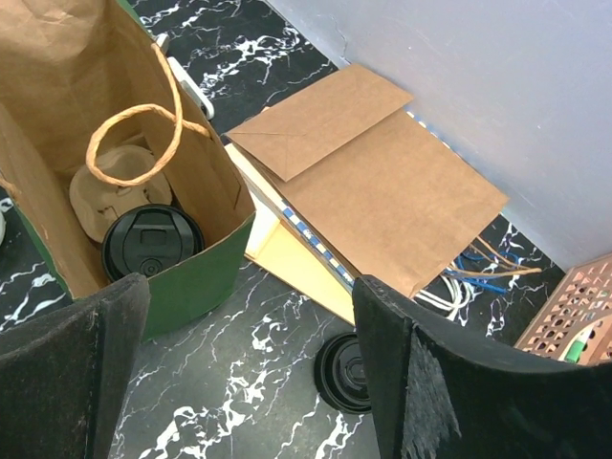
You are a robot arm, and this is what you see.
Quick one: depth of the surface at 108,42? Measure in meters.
Looks like 0.319 m.
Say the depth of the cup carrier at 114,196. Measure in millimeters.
Close to 459 mm.
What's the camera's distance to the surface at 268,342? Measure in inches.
The surface at 268,342 sits about 18.7 in away.
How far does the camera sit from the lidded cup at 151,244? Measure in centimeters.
About 35.5 cm from the camera.
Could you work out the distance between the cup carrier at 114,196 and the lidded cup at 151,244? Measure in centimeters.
Around 14.3 cm.
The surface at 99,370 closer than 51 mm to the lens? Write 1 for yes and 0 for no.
0
